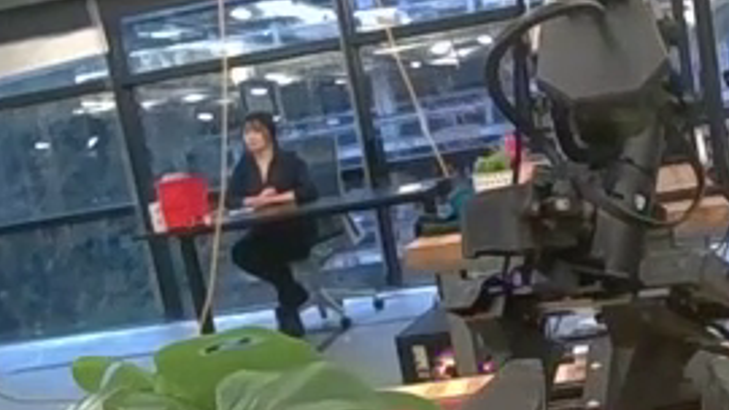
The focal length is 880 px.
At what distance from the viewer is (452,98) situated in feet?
14.42

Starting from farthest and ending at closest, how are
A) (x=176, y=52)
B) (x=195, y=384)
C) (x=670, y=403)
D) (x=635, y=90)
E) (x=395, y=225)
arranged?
(x=176, y=52) → (x=395, y=225) → (x=670, y=403) → (x=635, y=90) → (x=195, y=384)

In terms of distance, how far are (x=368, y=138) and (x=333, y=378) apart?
429.1 centimetres

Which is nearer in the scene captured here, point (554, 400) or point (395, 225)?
point (554, 400)

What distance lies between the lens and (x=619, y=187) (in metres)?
0.45

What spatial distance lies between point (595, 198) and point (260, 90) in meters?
4.33

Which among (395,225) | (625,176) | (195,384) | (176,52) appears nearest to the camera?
(195,384)

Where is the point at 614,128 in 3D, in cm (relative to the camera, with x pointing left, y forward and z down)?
(-12.6, 43.1, -4.0)

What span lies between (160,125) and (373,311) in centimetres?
155.4

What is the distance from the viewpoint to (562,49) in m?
0.42

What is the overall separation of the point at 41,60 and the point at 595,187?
497.4 cm

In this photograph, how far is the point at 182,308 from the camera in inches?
193.53

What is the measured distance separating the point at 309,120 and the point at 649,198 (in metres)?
4.21

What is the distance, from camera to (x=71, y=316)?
5095 mm

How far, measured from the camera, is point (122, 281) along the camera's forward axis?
5.01m

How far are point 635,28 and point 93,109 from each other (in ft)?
15.83

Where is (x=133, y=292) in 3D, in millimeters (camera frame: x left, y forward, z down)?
(1187, 4990, 473)

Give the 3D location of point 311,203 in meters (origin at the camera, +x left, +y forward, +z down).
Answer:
(0.231, 4.374, -0.004)

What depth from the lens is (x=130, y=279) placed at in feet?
16.38

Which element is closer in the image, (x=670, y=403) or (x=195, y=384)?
(x=195, y=384)

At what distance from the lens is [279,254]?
4425mm

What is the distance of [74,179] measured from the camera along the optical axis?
5041mm

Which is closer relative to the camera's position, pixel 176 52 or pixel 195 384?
pixel 195 384
